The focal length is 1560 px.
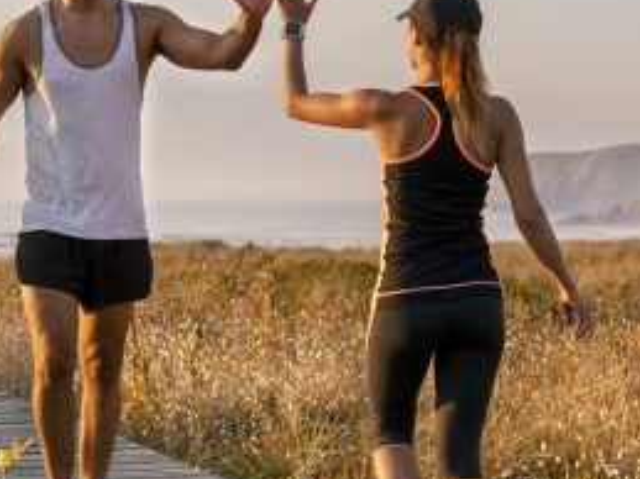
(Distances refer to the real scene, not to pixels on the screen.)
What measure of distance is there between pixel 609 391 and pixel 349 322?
5524 mm

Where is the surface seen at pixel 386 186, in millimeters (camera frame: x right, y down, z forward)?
(210, -171, 5119)

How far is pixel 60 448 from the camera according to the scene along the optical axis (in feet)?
18.9

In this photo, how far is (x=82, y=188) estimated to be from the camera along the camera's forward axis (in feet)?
17.7

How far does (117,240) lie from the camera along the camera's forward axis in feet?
18.0

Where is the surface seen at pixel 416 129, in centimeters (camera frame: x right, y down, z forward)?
(30, -35, 501)

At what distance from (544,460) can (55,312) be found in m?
3.55

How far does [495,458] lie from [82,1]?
3964mm

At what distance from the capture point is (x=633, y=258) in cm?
3060

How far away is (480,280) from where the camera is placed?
201 inches

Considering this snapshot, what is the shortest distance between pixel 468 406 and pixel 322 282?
13.9m

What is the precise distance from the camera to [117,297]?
5537mm

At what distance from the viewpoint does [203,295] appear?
683 inches

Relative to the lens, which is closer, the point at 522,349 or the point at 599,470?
the point at 599,470

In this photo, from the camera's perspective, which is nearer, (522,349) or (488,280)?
(488,280)

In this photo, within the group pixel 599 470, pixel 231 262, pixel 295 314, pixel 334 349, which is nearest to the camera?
pixel 599 470

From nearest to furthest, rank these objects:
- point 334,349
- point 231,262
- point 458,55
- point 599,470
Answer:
point 458,55 < point 599,470 < point 334,349 < point 231,262

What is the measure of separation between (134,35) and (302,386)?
14.9ft

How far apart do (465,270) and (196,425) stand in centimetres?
452

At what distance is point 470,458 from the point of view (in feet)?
16.7

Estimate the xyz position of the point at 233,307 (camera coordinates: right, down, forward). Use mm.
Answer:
(-906, 710, 16337)

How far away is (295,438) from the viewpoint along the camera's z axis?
28.6ft

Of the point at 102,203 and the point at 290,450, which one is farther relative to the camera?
the point at 290,450
